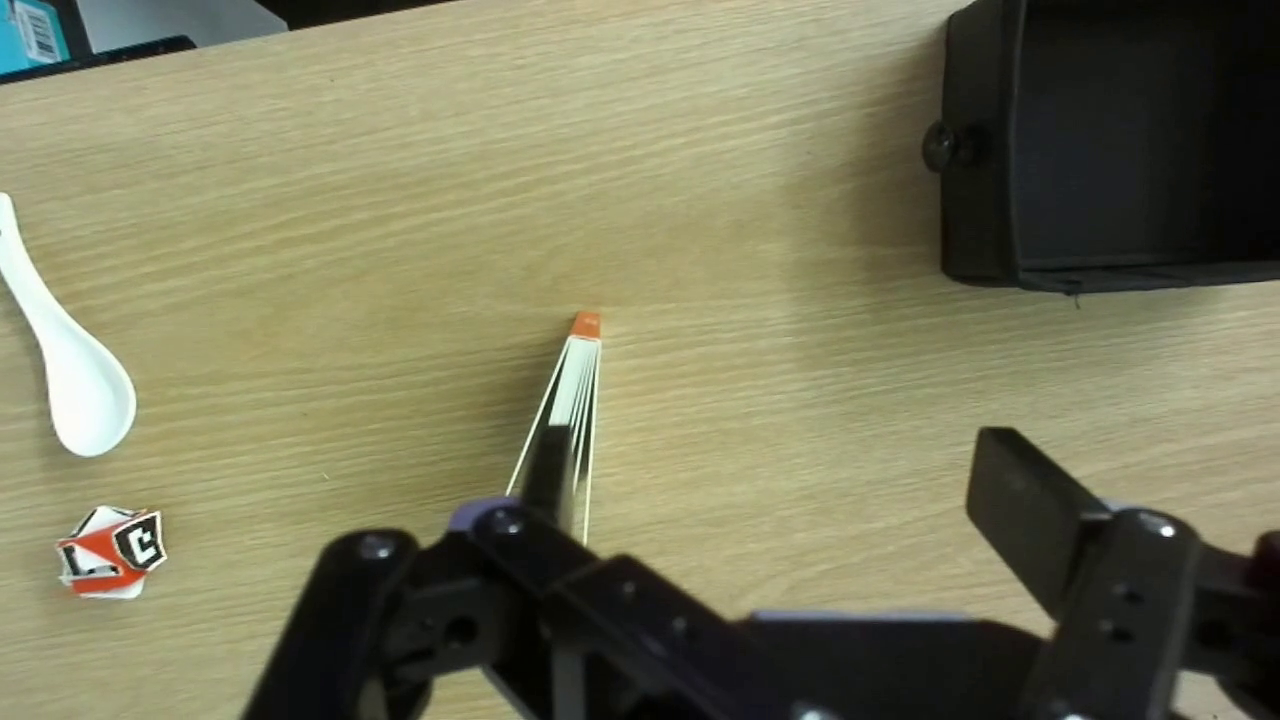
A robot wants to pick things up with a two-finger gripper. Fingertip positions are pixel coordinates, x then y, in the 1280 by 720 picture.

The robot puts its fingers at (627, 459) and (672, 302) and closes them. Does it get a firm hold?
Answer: No

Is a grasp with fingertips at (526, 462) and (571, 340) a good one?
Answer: No

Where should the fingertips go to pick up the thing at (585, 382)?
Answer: [[542, 426], [611, 297]]

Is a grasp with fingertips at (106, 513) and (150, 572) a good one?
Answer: No

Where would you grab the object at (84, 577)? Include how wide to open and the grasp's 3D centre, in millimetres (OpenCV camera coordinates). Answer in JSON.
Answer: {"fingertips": [[88, 490], [168, 594]], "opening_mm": 68, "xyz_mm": [-269, 95, 388]}

